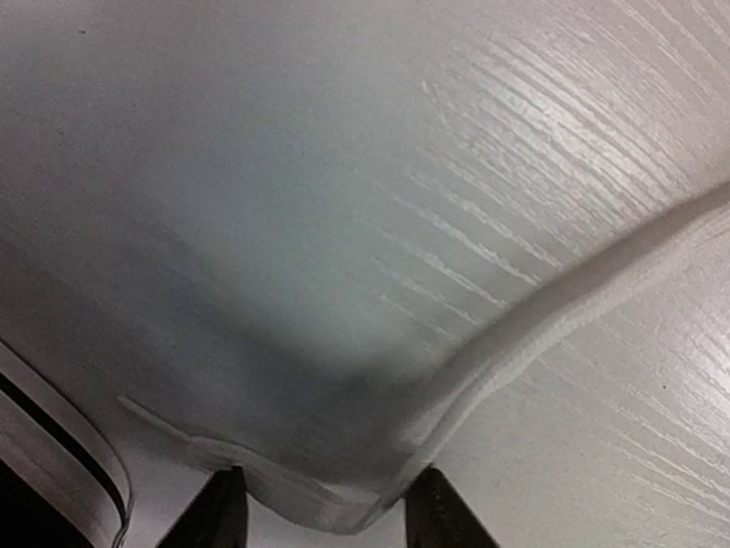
**Question:** How far back from the lens is the point at column 303, row 138? Roughly is fine. Tell me briefly.
**Answer:** Looks like 66 millimetres.

**Question:** depth check: the point at column 718, row 261 vs the point at column 616, row 517, which is farther
Tell me briefly.
**Answer:** It would be the point at column 616, row 517.

**Question:** Please estimate how far the point at column 316, row 280 lies from the point at column 303, row 138. Roughly is fine. Tell me briefly.
**Answer:** Just about 23 millimetres.

**Question:** Would the point at column 316, row 280 be more than 200 millimetres from the camera in this shot? True or false?
**Answer:** false

**Question:** Estimate the camera's range to the point at column 466, row 269. Roughly is fine. Tell me briefly.
**Answer:** That's 74 millimetres.

**Question:** Where along the depth axis is the point at column 442, row 219, counting from the camera? Roughly is fine. Tell me briefly.
**Answer:** The camera is 70 millimetres from the point at column 442, row 219.

**Question:** I want to know how far the point at column 133, row 366 is from the camera. Roughly is fine. Tell me briefly.
**Answer:** It's roughly 86 millimetres from the lens.

